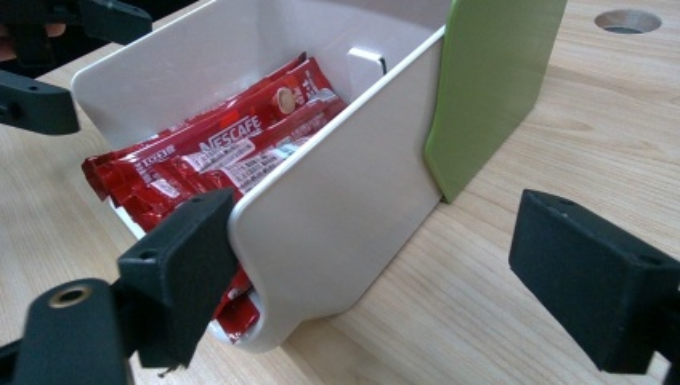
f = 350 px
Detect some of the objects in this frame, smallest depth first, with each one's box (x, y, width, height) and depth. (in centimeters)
- white plastic bin: [72, 0, 379, 351]; 12.6 cm
- green plastic panel: [425, 0, 141, 202]; 16.2 cm

